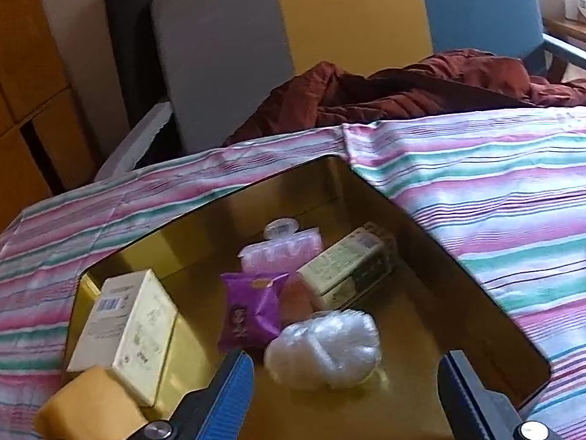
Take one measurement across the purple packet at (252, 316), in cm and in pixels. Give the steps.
Physical size ~ 5.2 cm
Edges: (251, 347), (254, 274)
Size in the image = sqrt((254 - 251)**2 + (347 - 274)**2) = 73 px
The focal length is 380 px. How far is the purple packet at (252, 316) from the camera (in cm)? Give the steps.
Depth = focal length * physical size / size in the image = 380 * 5.2 / 73 = 27.1 cm
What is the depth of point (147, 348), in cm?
25.0
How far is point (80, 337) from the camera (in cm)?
23.0
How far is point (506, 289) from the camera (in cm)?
26.3
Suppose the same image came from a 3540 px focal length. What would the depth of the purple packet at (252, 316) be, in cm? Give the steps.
Depth = focal length * physical size / size in the image = 3540 * 5.2 / 73 = 252.2 cm
